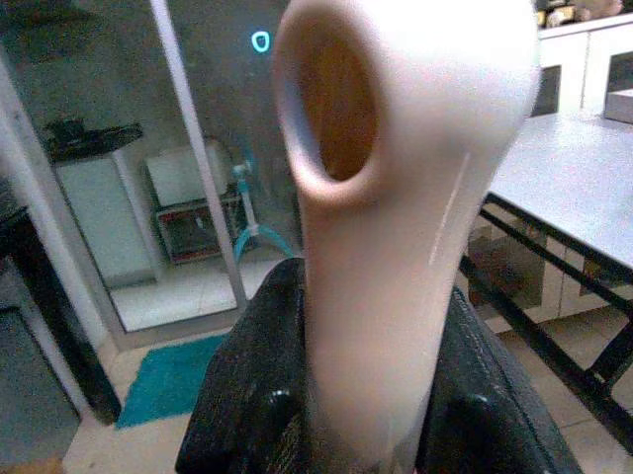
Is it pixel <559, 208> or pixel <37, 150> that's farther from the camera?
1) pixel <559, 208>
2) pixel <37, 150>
2)
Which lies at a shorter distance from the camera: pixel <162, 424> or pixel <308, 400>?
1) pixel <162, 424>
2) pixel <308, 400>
2)
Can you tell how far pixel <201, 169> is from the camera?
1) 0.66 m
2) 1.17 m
2)
